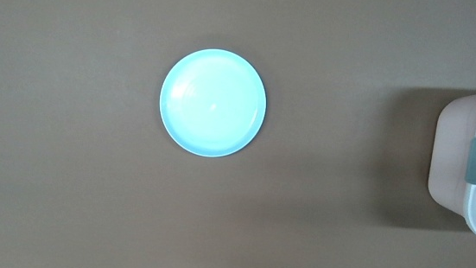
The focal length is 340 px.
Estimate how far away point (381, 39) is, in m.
0.583
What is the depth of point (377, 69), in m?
0.591
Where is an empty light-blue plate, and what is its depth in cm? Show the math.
Position in the image: (212, 101)
Endpoints: (212, 49), (212, 156)
Apparent size = 156 - 49 = 107 px
Actual size ≈ 18.8 cm
Depth = focal length × actual size / apparent size = 340 × 18.8 / 107 = 59.7 cm
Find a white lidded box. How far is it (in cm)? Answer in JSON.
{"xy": [458, 167], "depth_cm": 51.6}
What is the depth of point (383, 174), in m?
0.618
